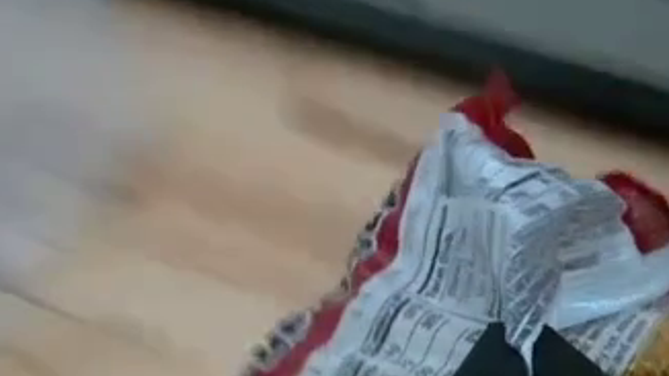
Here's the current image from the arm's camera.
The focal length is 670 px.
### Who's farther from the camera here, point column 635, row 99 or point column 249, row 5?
point column 249, row 5

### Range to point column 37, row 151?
11.7 inches

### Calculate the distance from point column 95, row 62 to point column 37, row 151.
2.1 inches

